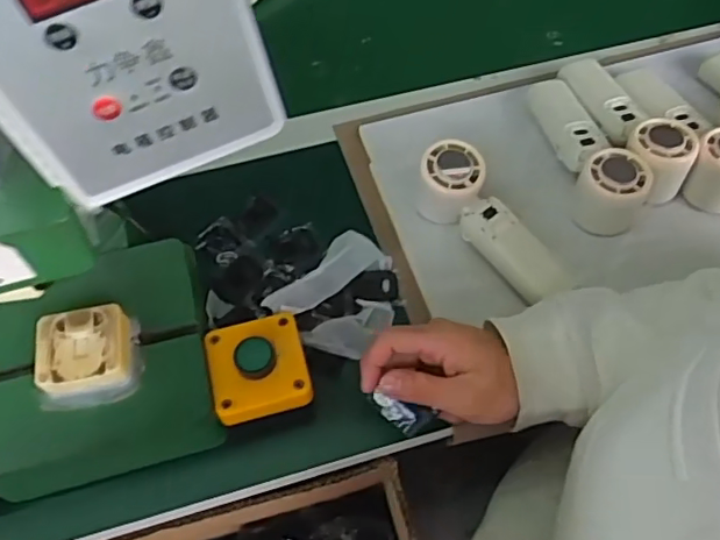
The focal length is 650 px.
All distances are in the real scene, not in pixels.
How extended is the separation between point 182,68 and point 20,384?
12.67 inches

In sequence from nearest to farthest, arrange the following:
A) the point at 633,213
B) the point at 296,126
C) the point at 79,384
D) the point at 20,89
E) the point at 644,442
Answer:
1. the point at 20,89
2. the point at 644,442
3. the point at 79,384
4. the point at 633,213
5. the point at 296,126

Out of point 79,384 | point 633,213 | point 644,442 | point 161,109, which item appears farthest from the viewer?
point 633,213

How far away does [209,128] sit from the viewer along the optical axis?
25.7cm

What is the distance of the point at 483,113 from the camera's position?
62.8 centimetres

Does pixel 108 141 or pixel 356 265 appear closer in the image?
pixel 108 141

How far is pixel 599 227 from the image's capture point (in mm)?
576

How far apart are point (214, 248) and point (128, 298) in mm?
105

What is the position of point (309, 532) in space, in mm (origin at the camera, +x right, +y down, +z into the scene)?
(-46, 242, 603)

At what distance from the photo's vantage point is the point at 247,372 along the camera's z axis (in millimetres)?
459

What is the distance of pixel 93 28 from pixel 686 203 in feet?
1.758

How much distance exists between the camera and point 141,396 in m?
0.451

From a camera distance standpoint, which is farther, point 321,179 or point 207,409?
point 321,179

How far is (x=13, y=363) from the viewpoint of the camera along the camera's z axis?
18.50 inches

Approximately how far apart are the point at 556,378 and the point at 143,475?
0.304 m

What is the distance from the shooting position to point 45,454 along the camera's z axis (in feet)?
1.409

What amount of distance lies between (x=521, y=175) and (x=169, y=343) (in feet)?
1.105

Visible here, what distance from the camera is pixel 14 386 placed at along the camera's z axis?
45.5 cm

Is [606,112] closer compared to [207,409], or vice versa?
[207,409]

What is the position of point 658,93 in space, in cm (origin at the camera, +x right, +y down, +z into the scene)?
(28.4, -16.7, 62.1)

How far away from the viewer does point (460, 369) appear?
0.443m

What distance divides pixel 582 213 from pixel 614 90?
5.28 inches

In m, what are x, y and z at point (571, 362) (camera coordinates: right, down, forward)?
(0.145, 0.063, 0.449)
